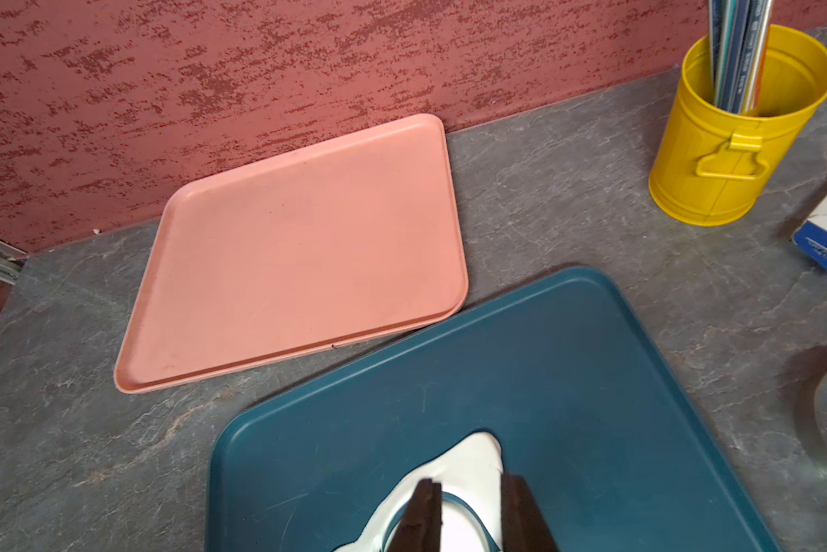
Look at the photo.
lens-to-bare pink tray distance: 422 mm
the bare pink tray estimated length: 382 mm
